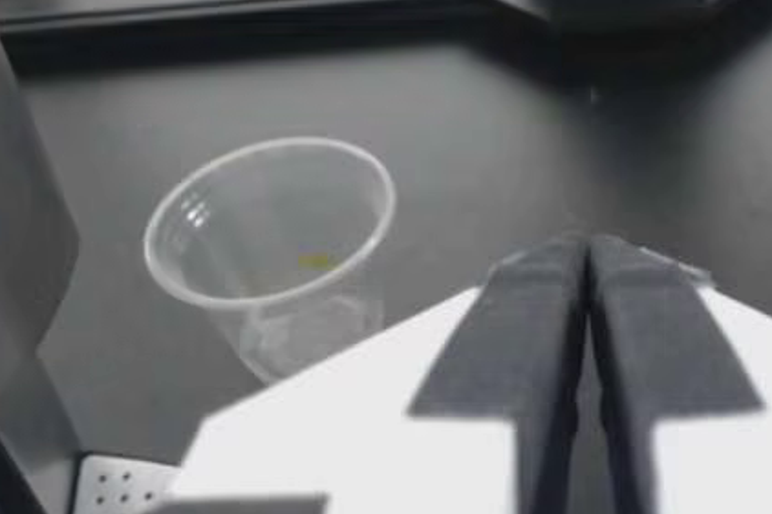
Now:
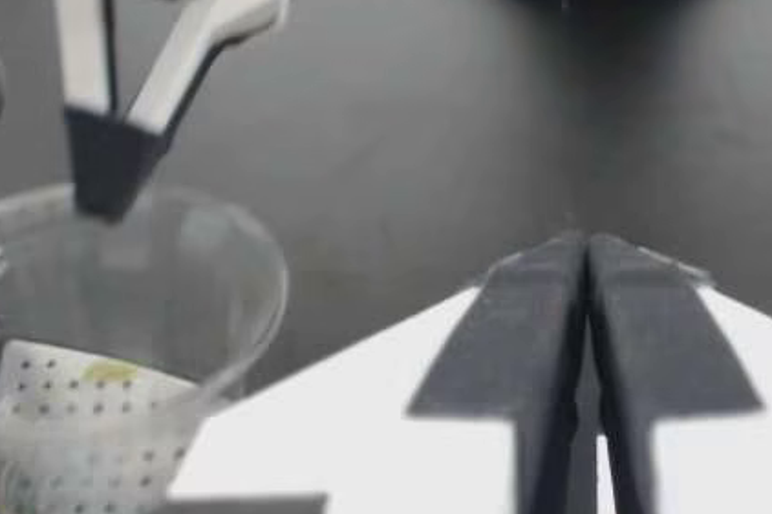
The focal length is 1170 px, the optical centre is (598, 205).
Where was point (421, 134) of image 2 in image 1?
[463, 230]
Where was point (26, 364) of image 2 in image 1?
[103, 478]
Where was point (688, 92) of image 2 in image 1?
[717, 172]
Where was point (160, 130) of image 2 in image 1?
moved
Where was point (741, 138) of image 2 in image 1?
[770, 212]
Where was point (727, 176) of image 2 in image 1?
[758, 251]
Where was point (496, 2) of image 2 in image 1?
[528, 98]
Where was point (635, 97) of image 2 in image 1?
[666, 180]
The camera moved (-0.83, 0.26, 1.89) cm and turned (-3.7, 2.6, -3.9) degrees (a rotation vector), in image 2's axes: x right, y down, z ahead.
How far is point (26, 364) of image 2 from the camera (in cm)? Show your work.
In image 1: (103, 478)
Lens distortion: small
With the camera's turn undone = (103, 478) rotated by (3.7, -2.6, 3.9) degrees = (30, 368)
Disparity in x = 30 - 26 = 4 px, too small to triangulate
Depth ≈ 37.9 cm
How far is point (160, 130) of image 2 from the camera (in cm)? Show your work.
In image 1: it moved, so can't triangulate
Depth ≈ 35.6 cm
